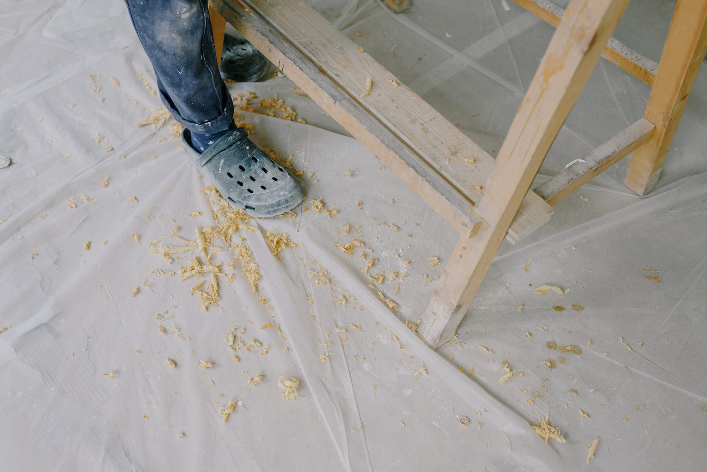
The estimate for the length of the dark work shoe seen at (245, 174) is 1.0 feet.
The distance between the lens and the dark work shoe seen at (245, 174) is 5.0 feet.
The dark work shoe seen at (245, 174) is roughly 0.4 feet across.
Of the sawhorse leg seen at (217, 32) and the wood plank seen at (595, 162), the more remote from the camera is the sawhorse leg.
